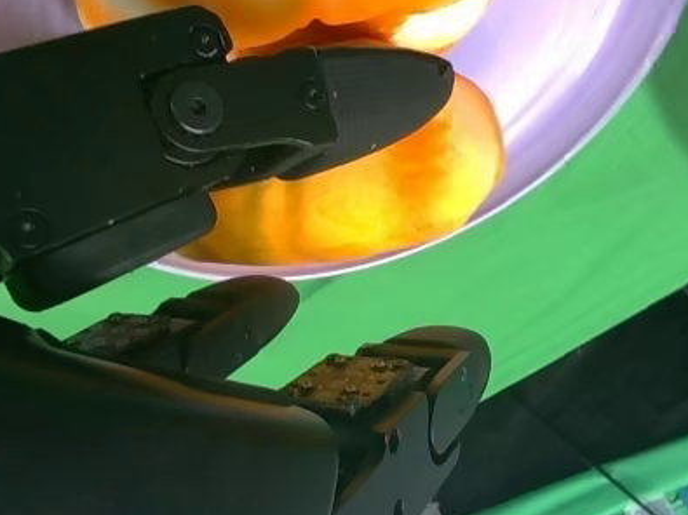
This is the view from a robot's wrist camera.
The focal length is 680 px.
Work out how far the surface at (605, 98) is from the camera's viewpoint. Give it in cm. About 20.0 cm
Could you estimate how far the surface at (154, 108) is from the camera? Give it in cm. About 7.9 cm
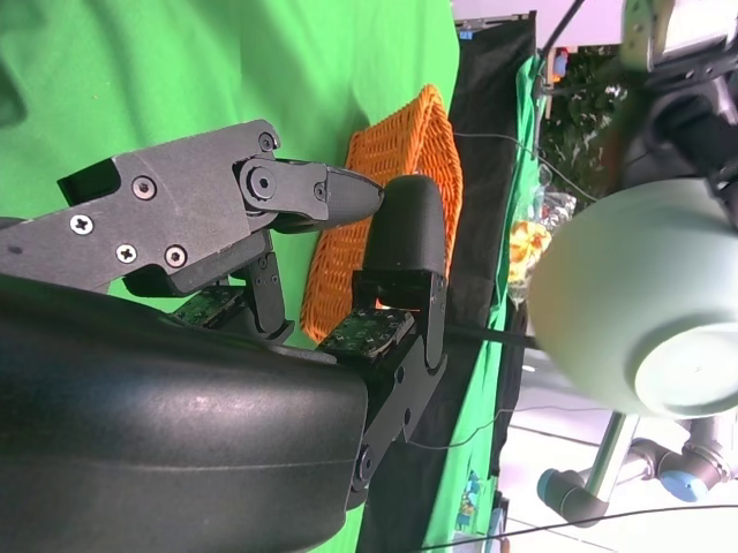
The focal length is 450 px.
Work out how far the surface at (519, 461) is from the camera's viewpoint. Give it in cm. About 167.6 cm
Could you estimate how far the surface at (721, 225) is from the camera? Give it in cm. About 28.0 cm
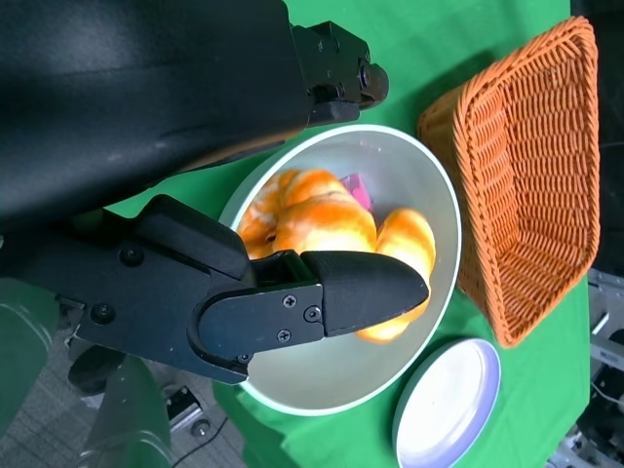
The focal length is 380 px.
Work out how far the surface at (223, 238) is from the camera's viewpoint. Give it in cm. About 10.9 cm
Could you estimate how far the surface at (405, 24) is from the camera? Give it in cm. About 33.0 cm
